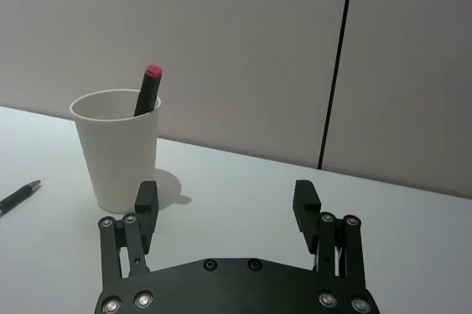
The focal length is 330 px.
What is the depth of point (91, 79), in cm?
52.3
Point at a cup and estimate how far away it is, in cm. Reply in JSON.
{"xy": [118, 141], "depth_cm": 29.6}
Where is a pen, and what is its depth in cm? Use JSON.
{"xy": [147, 99], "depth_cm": 29.8}
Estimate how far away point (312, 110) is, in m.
0.41
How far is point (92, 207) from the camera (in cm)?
35.4
